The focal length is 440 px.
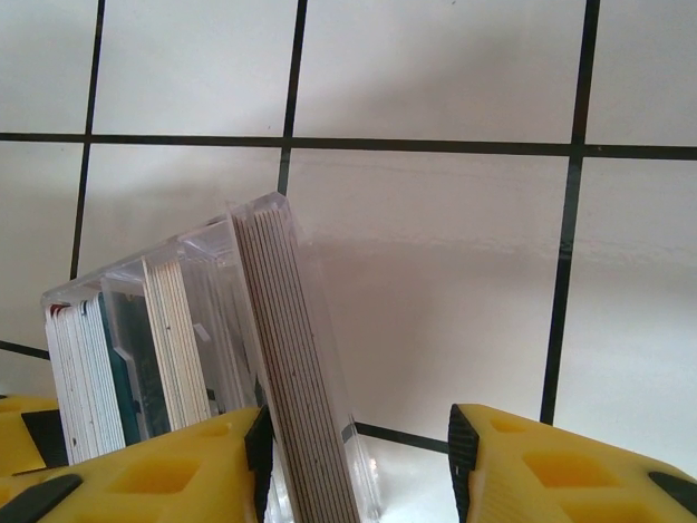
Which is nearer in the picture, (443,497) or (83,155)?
(443,497)

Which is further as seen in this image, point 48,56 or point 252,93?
point 48,56

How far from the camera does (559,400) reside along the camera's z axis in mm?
135

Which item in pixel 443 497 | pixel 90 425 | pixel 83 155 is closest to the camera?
pixel 90 425

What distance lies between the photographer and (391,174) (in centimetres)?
15.4

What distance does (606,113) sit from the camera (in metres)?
0.134

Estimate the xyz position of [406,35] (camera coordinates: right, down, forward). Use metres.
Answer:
(0.020, -0.079, 0.154)

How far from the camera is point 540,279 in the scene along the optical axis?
138mm

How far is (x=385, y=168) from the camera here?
0.155m

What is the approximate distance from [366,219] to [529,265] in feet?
0.185

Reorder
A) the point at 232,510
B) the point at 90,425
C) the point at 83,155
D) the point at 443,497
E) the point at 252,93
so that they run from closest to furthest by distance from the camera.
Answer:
the point at 232,510 < the point at 90,425 < the point at 443,497 < the point at 252,93 < the point at 83,155

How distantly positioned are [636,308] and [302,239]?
0.363 ft

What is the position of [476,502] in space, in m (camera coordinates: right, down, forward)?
(0.022, 0.042, 0.075)

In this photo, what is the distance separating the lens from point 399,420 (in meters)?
0.150

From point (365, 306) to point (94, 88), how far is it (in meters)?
0.158

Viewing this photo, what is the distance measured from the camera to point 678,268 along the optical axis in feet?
0.415

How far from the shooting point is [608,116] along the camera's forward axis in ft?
0.439

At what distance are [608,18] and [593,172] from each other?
4.8 centimetres

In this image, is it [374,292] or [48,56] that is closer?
[374,292]

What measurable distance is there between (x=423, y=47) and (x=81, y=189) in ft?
0.520

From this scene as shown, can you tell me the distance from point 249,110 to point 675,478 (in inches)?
6.54

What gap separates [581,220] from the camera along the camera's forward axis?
0.443ft

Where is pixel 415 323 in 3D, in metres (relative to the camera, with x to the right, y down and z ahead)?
(0.023, 0.021, 0.150)
